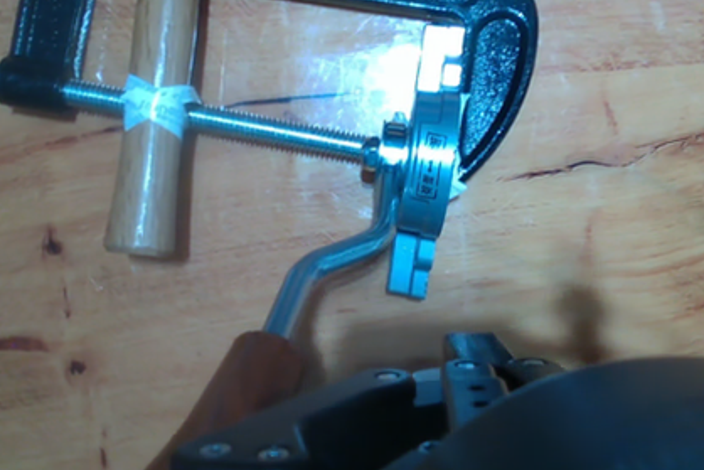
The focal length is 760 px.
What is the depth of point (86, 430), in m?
0.45
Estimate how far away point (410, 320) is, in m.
0.44
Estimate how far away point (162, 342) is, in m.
0.45
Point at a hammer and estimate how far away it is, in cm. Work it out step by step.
Location: (138, 236)
Edge pixels: (132, 57), (192, 65)
Apparent size = √((192 − 132)² + (65 − 57)²) = 61 px
Real size ≈ 3.2 cm
Distance from the camera = focal length × real size ÷ apparent size = 760 × 3.2 ÷ 61 = 39.9 cm
